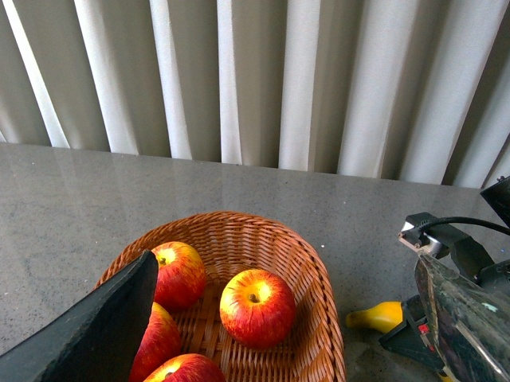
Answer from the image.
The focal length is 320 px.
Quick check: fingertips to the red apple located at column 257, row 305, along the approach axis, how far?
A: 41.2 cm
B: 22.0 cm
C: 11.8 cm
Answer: C
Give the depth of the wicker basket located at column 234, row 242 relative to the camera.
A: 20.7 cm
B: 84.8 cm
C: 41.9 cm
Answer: C
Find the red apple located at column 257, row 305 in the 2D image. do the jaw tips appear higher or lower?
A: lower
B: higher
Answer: B
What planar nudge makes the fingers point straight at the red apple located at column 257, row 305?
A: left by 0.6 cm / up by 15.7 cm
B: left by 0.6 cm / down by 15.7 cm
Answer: B
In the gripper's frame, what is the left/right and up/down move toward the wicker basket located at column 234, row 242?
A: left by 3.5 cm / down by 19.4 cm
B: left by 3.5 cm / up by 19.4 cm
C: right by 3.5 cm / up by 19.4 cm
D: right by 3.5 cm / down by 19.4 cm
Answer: A
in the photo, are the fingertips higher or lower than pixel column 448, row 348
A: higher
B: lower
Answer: A
